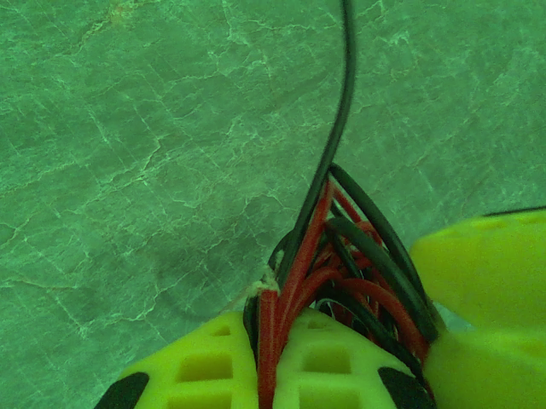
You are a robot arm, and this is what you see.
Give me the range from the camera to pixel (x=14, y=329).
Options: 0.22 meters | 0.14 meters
0.14 meters
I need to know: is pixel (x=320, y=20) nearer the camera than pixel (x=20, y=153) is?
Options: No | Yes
No
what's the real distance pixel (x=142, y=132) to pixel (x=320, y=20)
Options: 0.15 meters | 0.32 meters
0.15 meters
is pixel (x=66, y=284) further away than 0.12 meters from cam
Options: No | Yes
Yes
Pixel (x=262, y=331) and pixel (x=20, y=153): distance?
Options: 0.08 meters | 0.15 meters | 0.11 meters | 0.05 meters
0.15 meters
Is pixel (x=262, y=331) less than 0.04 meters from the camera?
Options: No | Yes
No
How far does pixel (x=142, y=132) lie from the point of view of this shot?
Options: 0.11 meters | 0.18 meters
0.18 meters
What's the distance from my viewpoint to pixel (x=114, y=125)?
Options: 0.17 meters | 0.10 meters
0.17 meters
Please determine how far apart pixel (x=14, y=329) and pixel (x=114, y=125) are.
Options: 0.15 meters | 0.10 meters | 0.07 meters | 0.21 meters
0.10 meters
